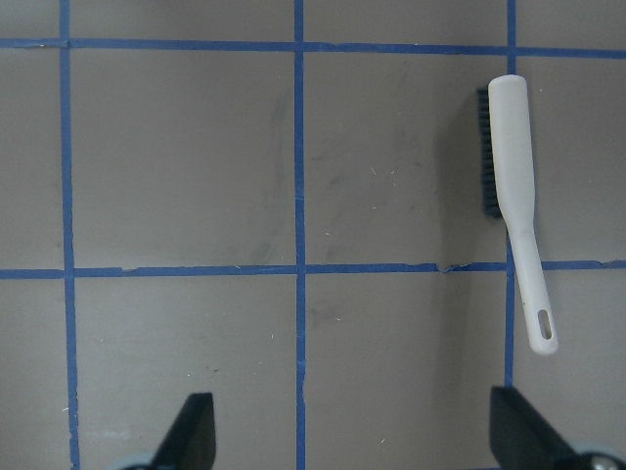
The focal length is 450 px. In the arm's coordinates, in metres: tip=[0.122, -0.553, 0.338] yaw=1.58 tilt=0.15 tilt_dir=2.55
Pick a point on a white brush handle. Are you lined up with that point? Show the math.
White brush handle: at (510, 117)
Going straight down, the gripper lands at: (303, 295)
Offset right in the picture: about 0.209 m
Offset up in the picture: about 0.177 m
Picture right, in the arm's axes = (cos(yaw), sin(yaw)) = (cos(1.58), sin(1.58)) = (-0.009, 1.000)
Picture up, in the arm's axes = (-sin(yaw), cos(yaw)) = (-1.000, -0.009)
Move = offset right * picture right + offset up * picture up = 0.209 * (-0.009, 1.000) + 0.177 * (-1.000, -0.009) = (-0.179, 0.207) m
New position = tip + move = (0.122, -0.553) + (-0.179, 0.207) = (-0.057, -0.346) m
Length of the move = sqrt((-0.179)^2 + 0.207^2) = 0.274 m
Lined up (within 0.02 m)? 0.274 >= 0.02, so no
